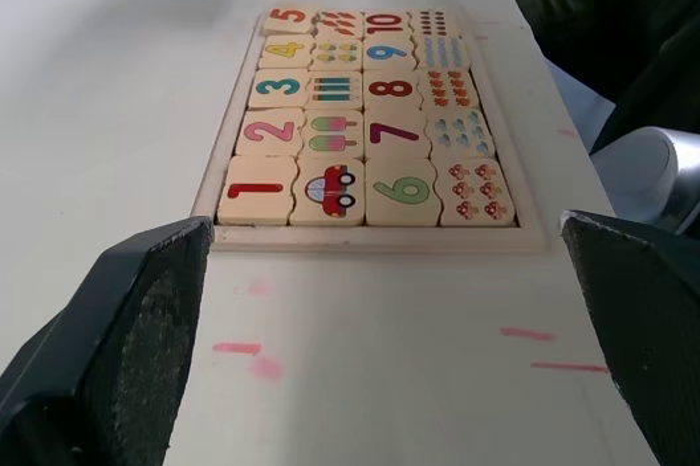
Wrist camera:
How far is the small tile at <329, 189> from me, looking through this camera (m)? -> 0.209m
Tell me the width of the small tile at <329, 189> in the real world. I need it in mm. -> 28mm
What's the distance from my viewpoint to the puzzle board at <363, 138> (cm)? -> 23.4cm
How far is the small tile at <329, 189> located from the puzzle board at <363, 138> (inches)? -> 1.4in
